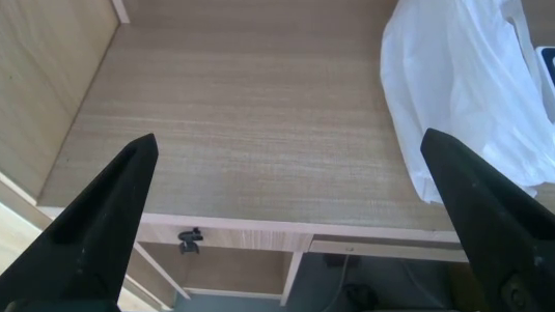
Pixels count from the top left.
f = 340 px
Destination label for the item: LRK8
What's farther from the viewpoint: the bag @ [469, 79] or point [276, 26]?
Between the bag @ [469, 79] and point [276, 26], the one lying at greater depth is point [276, 26].
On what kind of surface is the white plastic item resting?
The white plastic item is resting on a wood-grain desktop.
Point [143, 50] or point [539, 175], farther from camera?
Between point [539, 175] and point [143, 50], the one that lies farther from the camera is point [143, 50].
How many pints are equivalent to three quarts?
Six pints.
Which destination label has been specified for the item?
The specified destination label is LRK8.
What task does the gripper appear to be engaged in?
The gripper appears to be positioned over a desk, possibly in preparation for handling an item, although it is not holding anything.
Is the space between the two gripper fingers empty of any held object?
Yes, the gripper is not holding any object between its fingers.
